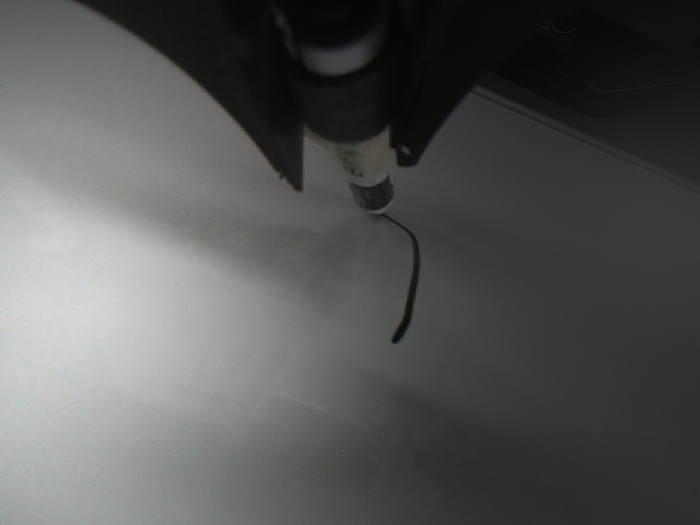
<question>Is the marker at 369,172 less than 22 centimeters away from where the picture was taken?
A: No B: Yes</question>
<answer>B</answer>
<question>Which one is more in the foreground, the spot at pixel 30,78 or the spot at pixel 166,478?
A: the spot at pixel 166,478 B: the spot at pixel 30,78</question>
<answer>A</answer>
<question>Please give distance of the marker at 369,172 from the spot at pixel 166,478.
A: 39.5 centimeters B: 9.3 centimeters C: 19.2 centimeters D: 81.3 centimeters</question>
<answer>B</answer>
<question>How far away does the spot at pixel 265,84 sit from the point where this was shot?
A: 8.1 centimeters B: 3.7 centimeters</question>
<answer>A</answer>
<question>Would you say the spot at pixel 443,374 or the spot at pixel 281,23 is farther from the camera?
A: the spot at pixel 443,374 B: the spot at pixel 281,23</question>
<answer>A</answer>
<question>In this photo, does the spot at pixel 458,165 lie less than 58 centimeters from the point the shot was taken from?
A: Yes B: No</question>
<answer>A</answer>
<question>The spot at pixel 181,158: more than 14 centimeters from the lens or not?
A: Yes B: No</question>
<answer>A</answer>
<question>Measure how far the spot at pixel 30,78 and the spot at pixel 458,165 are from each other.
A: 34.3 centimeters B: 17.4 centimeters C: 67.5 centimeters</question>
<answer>B</answer>
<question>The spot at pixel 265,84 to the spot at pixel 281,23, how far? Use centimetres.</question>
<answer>1.5 centimeters</answer>
